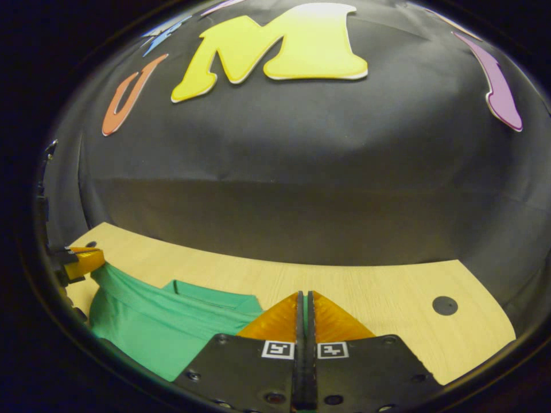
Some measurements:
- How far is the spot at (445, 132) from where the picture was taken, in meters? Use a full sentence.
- In this image, the depth of the spot at (445, 132) is roughly 0.144 meters.
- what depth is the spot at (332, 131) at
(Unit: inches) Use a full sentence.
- The estimated depth of the spot at (332, 131) from the camera is 7.8 inches.
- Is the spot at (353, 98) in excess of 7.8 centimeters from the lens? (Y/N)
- Y
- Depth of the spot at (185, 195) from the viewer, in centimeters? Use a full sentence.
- Along the camera's viewing axis, the spot at (185, 195) is 29.1 centimeters out.
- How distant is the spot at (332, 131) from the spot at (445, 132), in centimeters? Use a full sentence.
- The actual distance between the spot at (445, 132) and the spot at (332, 131) is close to 16.6 centimeters.
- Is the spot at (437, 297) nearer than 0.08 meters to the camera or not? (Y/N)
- N
